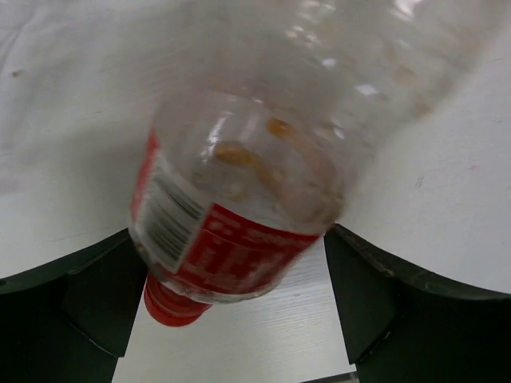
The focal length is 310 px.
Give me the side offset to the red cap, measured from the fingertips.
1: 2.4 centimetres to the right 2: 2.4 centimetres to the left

2: 2.4 centimetres to the left

